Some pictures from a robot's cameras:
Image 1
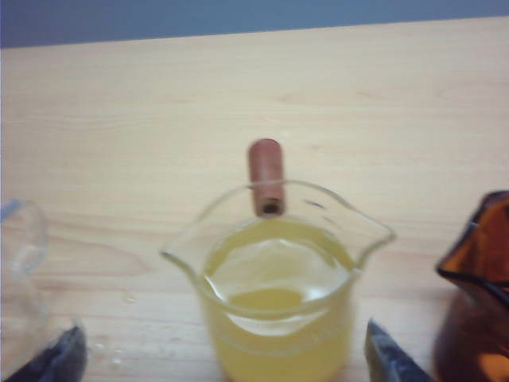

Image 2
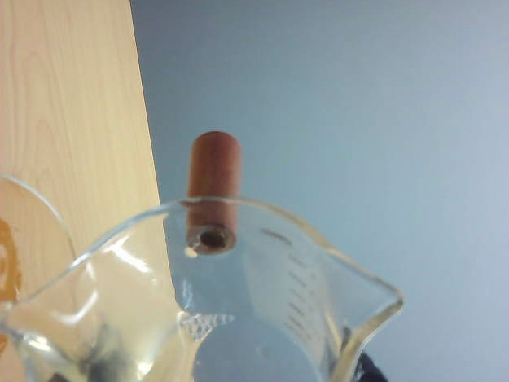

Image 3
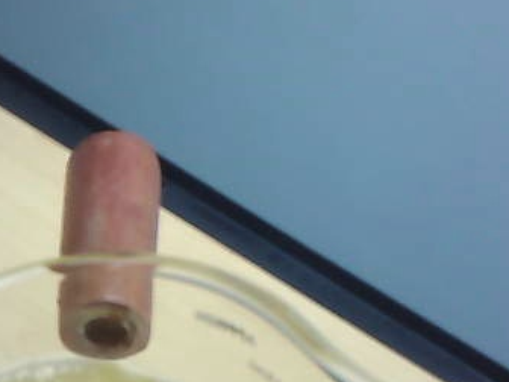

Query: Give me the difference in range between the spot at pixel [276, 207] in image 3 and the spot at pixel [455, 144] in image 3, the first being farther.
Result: 24.7 cm
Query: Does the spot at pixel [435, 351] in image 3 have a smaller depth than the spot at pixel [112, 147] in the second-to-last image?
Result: no
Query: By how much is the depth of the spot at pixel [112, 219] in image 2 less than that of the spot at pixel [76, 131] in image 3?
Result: 149.2 cm
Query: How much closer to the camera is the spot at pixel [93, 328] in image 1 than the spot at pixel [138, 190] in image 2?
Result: 34.8 cm
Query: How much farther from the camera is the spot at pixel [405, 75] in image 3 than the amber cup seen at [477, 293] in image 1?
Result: 151.2 cm
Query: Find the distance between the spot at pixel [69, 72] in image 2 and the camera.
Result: 41.0 cm
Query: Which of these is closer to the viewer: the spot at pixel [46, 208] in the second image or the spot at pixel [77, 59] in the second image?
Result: the spot at pixel [46, 208] in the second image
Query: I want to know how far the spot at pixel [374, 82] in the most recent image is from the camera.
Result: 164.1 cm
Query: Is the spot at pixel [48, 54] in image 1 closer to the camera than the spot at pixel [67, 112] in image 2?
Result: no
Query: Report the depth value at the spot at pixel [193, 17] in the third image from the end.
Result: 47.8 cm
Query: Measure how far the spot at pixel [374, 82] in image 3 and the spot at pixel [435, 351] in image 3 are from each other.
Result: 75.6 cm
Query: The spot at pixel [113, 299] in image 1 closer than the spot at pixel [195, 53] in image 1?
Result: yes
